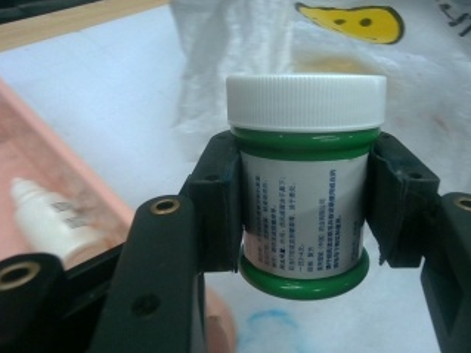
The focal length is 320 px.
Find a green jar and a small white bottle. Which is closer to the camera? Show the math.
Green jar: pixel (306, 118), depth ≈ 7.9 cm
Small white bottle: pixel (61, 235), depth ≈ 17.6 cm
Compare the depths: 7.9 < 17.6
Closer: green jar
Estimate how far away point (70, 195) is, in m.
0.192
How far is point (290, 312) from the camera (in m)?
0.197
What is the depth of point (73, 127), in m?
0.269
